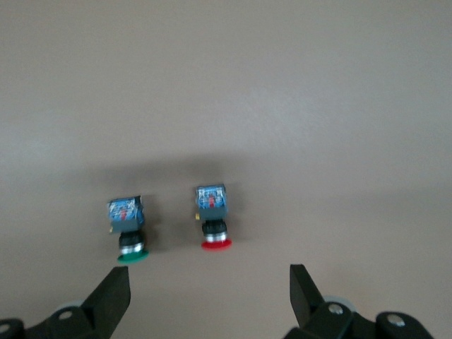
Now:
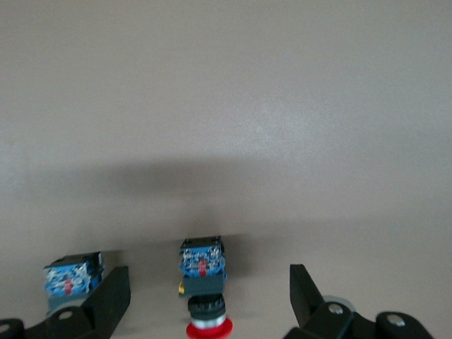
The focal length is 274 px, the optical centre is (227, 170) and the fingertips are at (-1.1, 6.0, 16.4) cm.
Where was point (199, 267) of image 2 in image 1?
[209, 201]
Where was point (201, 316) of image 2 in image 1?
[210, 234]
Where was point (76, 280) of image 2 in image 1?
[128, 211]
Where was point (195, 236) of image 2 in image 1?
[207, 184]
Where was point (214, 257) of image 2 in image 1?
[219, 195]
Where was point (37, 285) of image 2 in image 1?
[102, 215]
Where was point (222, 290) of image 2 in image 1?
[224, 217]
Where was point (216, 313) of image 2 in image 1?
[220, 232]
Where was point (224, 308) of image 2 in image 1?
[226, 230]
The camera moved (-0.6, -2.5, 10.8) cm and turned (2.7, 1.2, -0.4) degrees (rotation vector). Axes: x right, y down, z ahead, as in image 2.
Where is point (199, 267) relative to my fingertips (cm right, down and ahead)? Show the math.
Match in image 1: (209, 201)
Lens distortion: small
Without the rotation = (209, 201) rotated by (-2.7, -1.2, 0.4) degrees = (203, 214)
Disparity in y = 214 - 267 = -53 px
Pixels from centre = 214 - 170 = 44 px
Depth = (focal length × move down - pixels from centre × move ahead) / disparity = (274 × (-2.5) - 44 × 10.8) / (-53) = (-685 - 475.2) / (-53) = -1160.2 / (-53) = 21.9 cm
Right of the camera = (x - centre x) × depth / focal length = (199 - 227) × 21.9 / 274 = -2.2 cm
Down from the camera = (y - centre y) × depth / focal length = (267 - 170) × 21.9 / 274 = 7.8 cm
From the fingertips = (right, down, depth) - fingertips = (-2.2, 7.8, 21.9) - (-1.1, 6.0, 16.4) = (-1.1, 1.8, 5.5) cm
Between the fingers? no
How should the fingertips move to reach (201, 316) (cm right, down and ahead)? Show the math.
Match in image 1: (210, 234)
Lens distortion: small
Without the rotation = (210, 234) rotated by (-2.7, -1.2, 0.4) degrees = (203, 248)
Disparity in y = 248 - 316 = -68 px
Pixels from centre = 248 - 170 = 78 px
Depth = (focal length × move down - pixels from centre × move ahead) / disparity = (274 × (-2.5) - 78 × 10.8) / (-68) = (-685 - 842.4) / (-68) = -1527.4 / (-68) = 22.5 cm
Right of the camera = (x - centre x) × depth / focal length = (201 - 227) × 22.5 / 274 = -2.1 cm
Down from the camera = (y - centre y) × depth / focal length = (316 - 170) × 22.5 / 274 = 12.0 cm
From the fingertips = (right, down, depth) - fingertips = (-2.1, 12.0, 22.5) - (-1.1, 6.0, 16.4) = (-1.0, 6.0, 6.1) cm
Between the fingers? no
